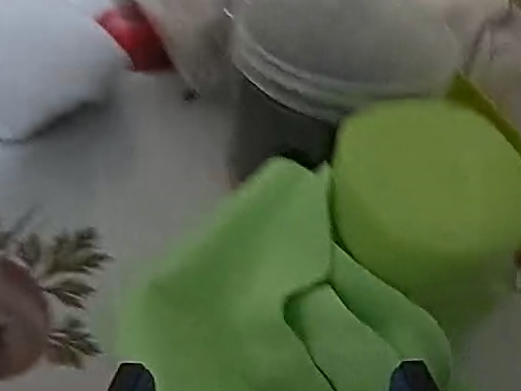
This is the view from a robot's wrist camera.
**Question:** With +z pointing forward from the camera, does the green roll have the lesser z coordinate compared with the white pouch?
**Answer:** Yes.

**Question:** If the gripper ignored the item closer to the image's top edge, which of the green roll or the white pouch would it pick?
**Answer:** The green roll.

**Question:** Which should a helper touch first if told to work through the objects from right to left in this photo, the white pouch or the green roll?
**Answer:** The green roll.

**Question:** To guard the white pouch against a sideways collision with the green roll, on which side of the white pouch should a bumper go, right or left?
**Answer:** Right.

**Question:** With y measured upward from the image's bottom edge, which of the white pouch or the green roll comes first when sorting by y descending?
**Answer:** The white pouch.

